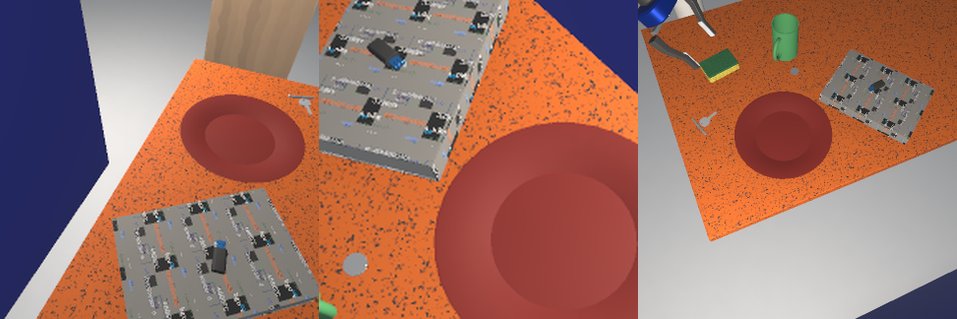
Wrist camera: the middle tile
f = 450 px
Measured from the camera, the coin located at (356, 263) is 43 cm away.
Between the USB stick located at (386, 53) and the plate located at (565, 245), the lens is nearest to the plate.
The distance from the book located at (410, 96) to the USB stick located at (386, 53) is 6 cm.
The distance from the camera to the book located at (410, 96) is 48 cm.
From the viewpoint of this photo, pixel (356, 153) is 48 cm away.
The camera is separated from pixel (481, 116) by 50 cm.
